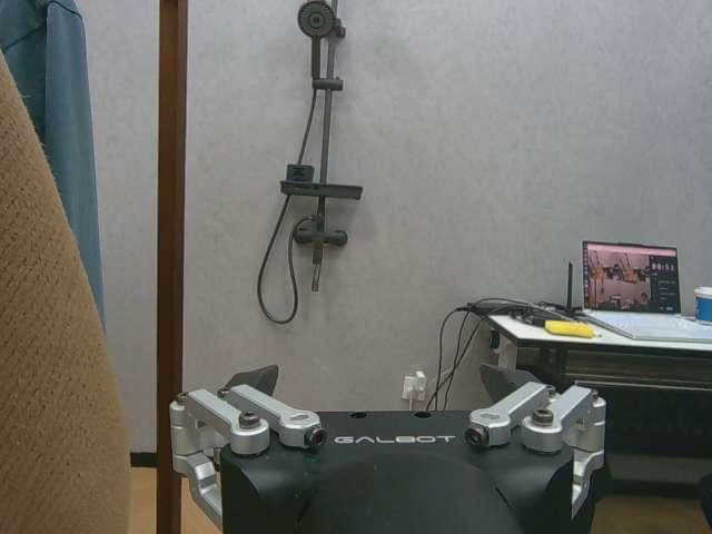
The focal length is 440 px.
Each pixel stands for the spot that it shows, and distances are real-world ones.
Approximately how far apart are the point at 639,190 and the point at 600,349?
81.5 centimetres

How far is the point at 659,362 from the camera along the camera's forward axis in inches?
50.11

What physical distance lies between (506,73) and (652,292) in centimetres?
91.1

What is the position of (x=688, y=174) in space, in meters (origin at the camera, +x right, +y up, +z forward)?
(1.231, 0.369, 1.615)

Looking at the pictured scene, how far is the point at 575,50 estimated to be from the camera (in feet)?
5.12

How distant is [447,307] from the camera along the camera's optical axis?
1.67 meters

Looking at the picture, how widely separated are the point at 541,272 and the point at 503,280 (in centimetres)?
14.7

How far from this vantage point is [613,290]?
4.727 ft

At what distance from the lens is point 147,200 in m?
1.61

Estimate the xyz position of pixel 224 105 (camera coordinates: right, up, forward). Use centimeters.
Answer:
(-48.4, 60.7, 157.5)

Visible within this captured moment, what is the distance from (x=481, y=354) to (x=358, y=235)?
64.6 centimetres

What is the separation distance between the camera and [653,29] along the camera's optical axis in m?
1.55

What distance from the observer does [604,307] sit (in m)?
1.43

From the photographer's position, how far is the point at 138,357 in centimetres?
167.5
